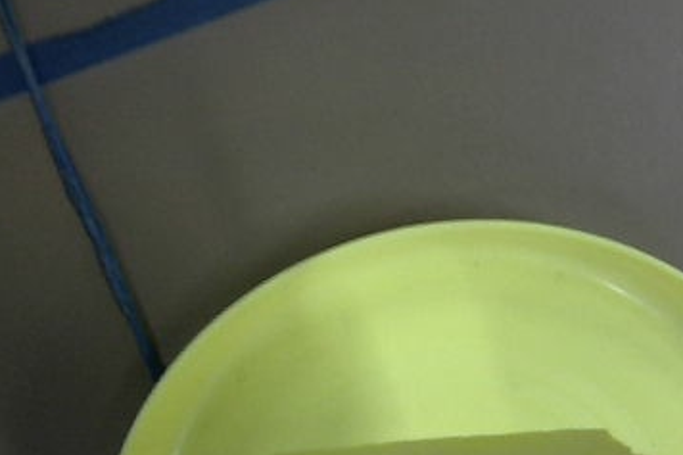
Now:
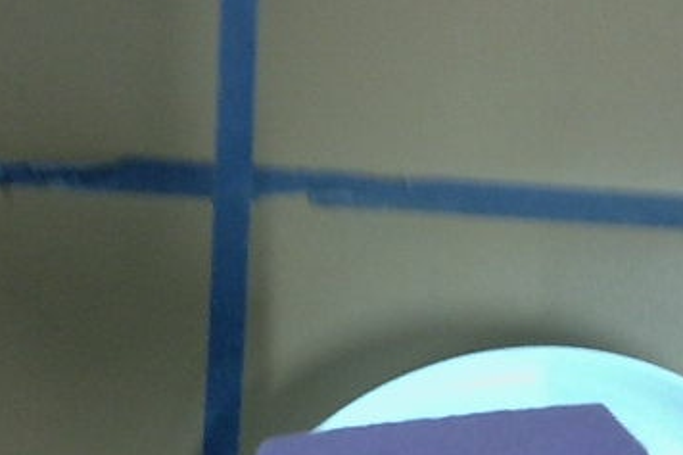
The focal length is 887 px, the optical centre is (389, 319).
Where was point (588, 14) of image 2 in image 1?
out of view
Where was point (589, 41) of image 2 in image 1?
out of view
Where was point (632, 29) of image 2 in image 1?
out of view
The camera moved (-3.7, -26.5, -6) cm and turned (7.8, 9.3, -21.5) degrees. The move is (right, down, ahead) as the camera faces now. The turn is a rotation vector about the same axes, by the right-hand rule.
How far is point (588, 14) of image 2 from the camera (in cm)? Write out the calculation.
Match in image 1: out of view, so can't triangulate
Depth ≈ 26.2 cm
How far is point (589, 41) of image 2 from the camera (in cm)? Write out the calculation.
Match in image 1: out of view, so can't triangulate
Depth ≈ 26.3 cm
